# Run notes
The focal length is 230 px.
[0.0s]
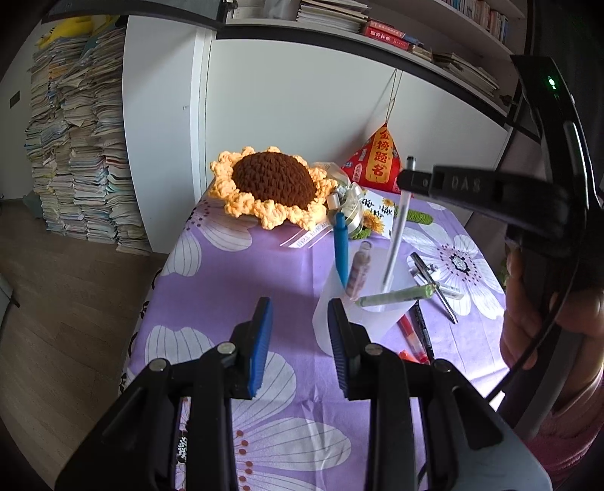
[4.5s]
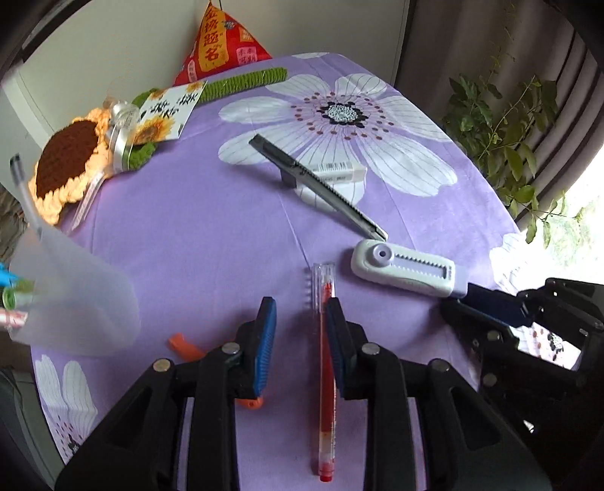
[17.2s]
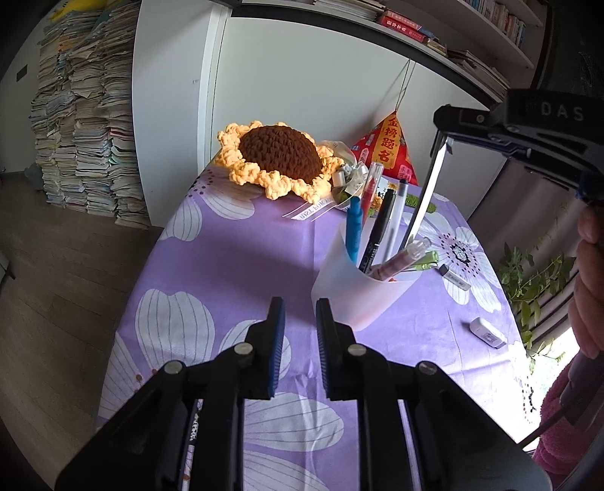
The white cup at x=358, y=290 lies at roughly 16.4 centimeters from the camera.
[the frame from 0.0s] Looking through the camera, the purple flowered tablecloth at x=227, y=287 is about 25.3 centimeters away.
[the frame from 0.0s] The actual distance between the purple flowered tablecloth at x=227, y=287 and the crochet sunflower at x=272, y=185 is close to 15.0 centimeters.
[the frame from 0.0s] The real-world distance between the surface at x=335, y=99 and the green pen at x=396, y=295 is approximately 57.5 centimeters.
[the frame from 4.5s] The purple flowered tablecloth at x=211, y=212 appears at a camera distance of 17.0 centimeters.
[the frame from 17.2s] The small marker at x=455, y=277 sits 30.2 centimeters from the camera.
